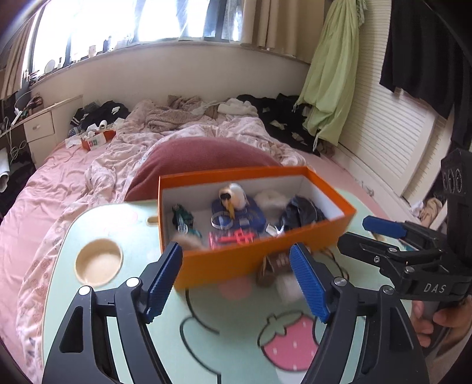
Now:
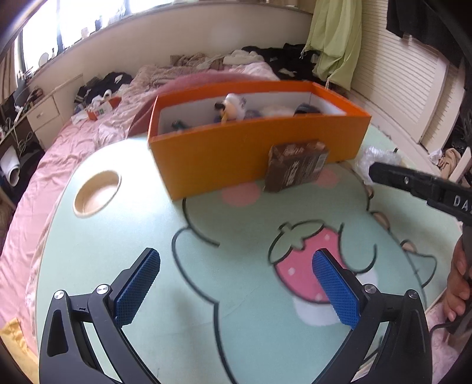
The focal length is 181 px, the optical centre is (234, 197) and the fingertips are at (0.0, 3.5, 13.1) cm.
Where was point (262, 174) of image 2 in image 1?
[255, 270]
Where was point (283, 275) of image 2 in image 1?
[269, 354]
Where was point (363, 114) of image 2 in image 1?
[349, 210]
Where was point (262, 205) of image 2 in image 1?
[253, 299]
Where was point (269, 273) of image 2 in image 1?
[259, 353]
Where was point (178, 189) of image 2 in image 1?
[181, 281]
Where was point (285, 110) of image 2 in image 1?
[278, 198]
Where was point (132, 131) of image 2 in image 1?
[130, 195]
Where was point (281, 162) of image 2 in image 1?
[273, 272]
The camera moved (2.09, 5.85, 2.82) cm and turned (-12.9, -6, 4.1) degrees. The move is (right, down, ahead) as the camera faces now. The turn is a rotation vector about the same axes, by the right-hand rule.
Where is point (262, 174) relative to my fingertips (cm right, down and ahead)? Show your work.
Match in image 1: (255, 270)
Lens distortion: too large to triangulate
Depth by eye ≈ 17.1 cm
Right of the camera = (x − centre x) × depth ÷ focal length = (262 − 234) × 17.1 ÷ 181 = 2.6 cm
Down from the camera = (y − centre y) × depth ÷ focal length = (174 − 197) × 17.1 ÷ 181 = -2.2 cm
Offset = (right, down, depth) − fingertips = (2.6, -2.2, 17.1) − (0.0, 3.5, 13.1) = (2.6, -5.7, 4.0) cm
Between the fingers? no
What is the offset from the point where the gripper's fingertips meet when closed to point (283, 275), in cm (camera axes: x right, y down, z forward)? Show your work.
Match in image 1: (269, 354)
Lens distortion: too large to triangulate
Depth by eye ≈ 11.7 cm
Right of the camera ≈ 3.5 cm
Down from the camera ≈ 5.5 cm
Offset = (right, down, depth) − fingertips = (3.5, 5.5, 11.7) − (0.0, 3.5, 13.1) = (3.5, 2.0, -1.4) cm
Between the fingers? maybe
